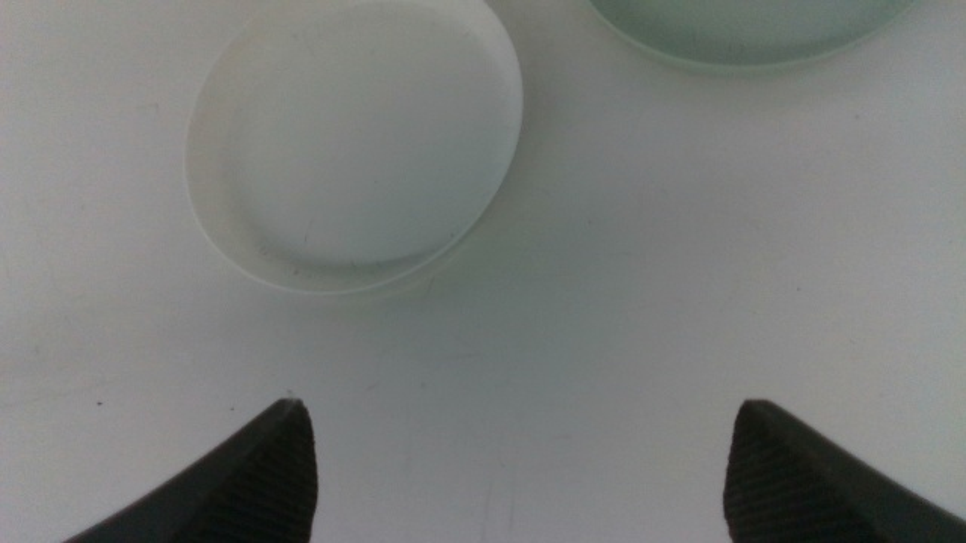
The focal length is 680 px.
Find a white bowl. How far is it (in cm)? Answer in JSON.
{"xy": [358, 144], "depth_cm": 37.2}
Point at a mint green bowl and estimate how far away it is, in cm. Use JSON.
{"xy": [749, 27], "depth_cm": 34.3}
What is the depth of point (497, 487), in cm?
30.7
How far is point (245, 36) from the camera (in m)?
0.40
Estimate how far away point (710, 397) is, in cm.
29.9
